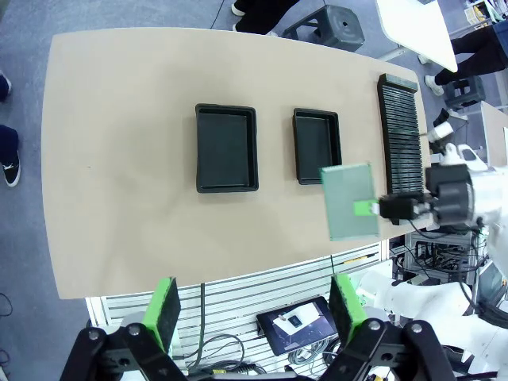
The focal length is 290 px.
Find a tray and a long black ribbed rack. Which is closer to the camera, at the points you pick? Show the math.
Tray: pixel (226, 127), depth ~ 63.2 cm
Long black ribbed rack: pixel (395, 91), depth ~ 83.0 cm
Depths: 63.2 < 83.0
Closer to the camera: tray
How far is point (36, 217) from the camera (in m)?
1.151
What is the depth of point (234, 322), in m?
0.791
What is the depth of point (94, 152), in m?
0.523
